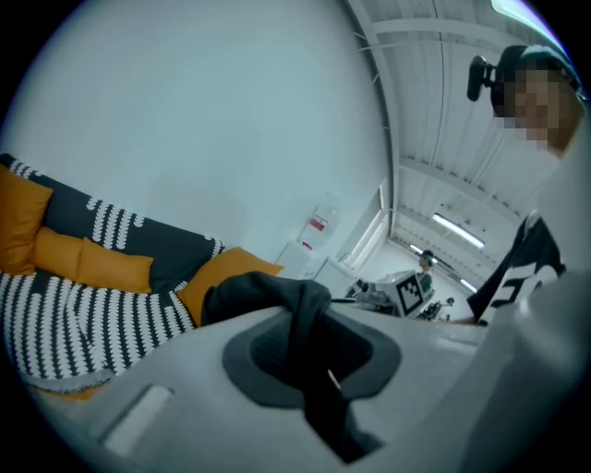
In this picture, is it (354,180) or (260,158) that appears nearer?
(260,158)

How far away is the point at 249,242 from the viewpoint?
1209 mm

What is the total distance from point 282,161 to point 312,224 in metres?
0.729

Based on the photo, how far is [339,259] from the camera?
3.079 m

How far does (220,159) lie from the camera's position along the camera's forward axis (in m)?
0.729

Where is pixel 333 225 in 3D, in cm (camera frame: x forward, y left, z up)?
(147.1, -36.5, 11.0)

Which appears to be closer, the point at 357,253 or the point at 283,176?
the point at 283,176

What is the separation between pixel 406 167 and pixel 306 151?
7.138 feet

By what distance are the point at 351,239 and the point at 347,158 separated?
6.352 feet

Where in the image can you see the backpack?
(263, 294)

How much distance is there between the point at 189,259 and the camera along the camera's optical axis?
767mm

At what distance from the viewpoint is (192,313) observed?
548 millimetres

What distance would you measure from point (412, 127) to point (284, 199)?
2.280m

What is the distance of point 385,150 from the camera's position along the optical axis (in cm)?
204.1

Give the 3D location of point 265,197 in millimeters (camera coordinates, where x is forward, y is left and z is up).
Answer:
(1087, 278, 315)

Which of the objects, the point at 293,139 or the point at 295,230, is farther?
the point at 295,230

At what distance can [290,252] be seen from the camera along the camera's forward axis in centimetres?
150.9

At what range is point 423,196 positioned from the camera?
266.6 cm
